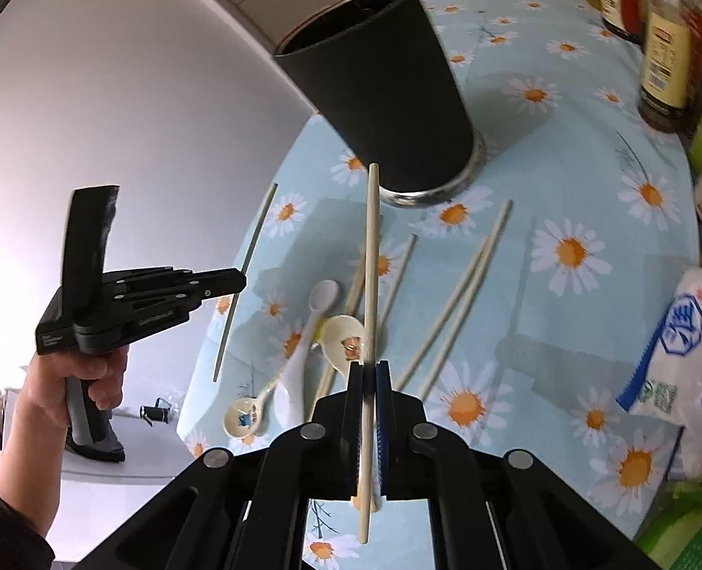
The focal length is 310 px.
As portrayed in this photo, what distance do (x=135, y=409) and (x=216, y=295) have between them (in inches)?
57.89

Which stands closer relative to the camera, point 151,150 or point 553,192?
point 553,192

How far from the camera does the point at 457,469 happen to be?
6.0 cm

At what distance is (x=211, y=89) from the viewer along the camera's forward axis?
1.16 m

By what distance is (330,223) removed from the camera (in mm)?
307

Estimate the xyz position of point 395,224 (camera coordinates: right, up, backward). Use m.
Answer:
(0.039, 0.053, -0.266)

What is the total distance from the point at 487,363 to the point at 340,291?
13.7 centimetres

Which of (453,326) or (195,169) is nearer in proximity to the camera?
(453,326)

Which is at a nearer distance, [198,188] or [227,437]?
[227,437]

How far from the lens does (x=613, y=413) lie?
129 mm

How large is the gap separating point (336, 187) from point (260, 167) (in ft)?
4.65

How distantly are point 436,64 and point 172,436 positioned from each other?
5.065ft

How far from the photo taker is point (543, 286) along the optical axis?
7.24 inches

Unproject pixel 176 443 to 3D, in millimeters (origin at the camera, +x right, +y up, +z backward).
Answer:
(-802, -703, -1098)

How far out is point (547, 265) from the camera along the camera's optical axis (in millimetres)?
187

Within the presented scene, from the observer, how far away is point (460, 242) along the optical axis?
0.23m

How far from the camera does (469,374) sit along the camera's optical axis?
0.19 meters

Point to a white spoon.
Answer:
[315,315]

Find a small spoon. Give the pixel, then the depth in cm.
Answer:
(244,418), 27.5 cm

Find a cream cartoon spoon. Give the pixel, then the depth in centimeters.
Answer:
[347, 345], 24.3 centimeters
